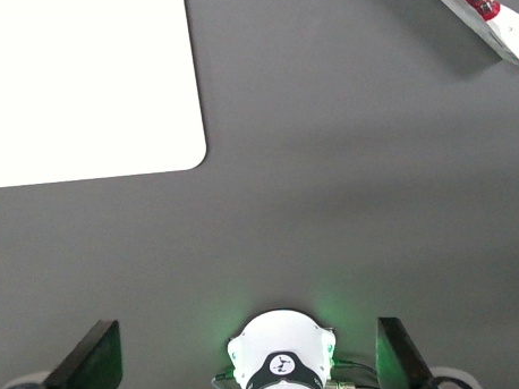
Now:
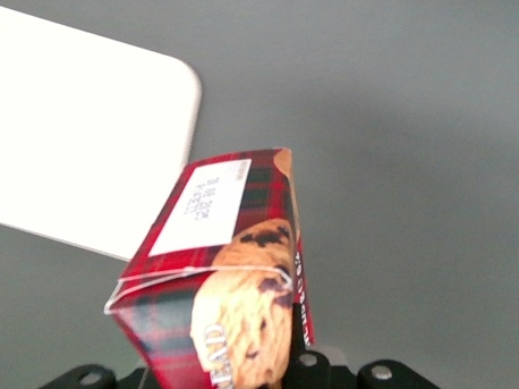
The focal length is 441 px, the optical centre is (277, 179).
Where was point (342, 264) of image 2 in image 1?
[372, 82]
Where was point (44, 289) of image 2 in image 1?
[143, 219]
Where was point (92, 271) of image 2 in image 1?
[174, 184]
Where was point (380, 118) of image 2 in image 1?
out of view
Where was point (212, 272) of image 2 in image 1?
out of view
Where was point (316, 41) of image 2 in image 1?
out of view
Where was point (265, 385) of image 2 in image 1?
moved
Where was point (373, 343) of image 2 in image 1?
[427, 145]
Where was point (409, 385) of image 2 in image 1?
on the gripper
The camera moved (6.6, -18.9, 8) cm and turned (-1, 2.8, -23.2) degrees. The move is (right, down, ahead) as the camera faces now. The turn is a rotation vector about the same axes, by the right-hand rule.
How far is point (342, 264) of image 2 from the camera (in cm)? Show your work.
Match in image 1: (372, 82)
Lens distortion: small
Corrected for the turn = (372, 82) rotated by (1, -2.8, 23.2) degrees = (382, 116)
Shift in y = 116 − 264 = -148 px
Pixels from centre = 116 − 179 = -63 px
Depth = (focal length × move down − pixels from centre × move ahead) ÷ shift = (441 × (-18.9) − (-63) × 8) ÷ (-148) = (-8334.9 − (-504)) ÷ (-148) = -7830.9 ÷ (-148) = 52.9 cm
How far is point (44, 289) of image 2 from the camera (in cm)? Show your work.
Match in image 1: (143, 219)
Lens distortion: small
Corrected for the turn = (143, 219) rotated by (1, -2.8, 23.2) degrees = (116, 151)
Shift in y = 151 − 289 = -138 px
Pixels from centre = 151 − 179 = -28 px
Depth = (focal length × move down − pixels from centre × move ahead) ÷ shift = (441 × (-18.9) − (-28) × 8) ÷ (-138) = (-8334.9 − (-224)) ÷ (-138) = -8110.9 ÷ (-138) = 58.8 cm
